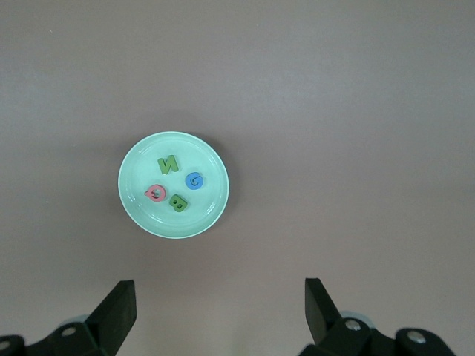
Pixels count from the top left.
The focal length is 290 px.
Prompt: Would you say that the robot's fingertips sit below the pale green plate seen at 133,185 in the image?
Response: Yes.

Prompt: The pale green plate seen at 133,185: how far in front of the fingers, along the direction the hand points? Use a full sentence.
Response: Along where the gripper points, the separation between its tips and the pale green plate seen at 133,185 is 37.1 centimetres.

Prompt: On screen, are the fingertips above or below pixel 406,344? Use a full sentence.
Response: The fingertips appear above pixel 406,344 in the photo.

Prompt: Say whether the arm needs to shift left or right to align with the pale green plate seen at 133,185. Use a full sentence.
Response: Relative to the gripper, the pale green plate seen at 133,185 is on the left.

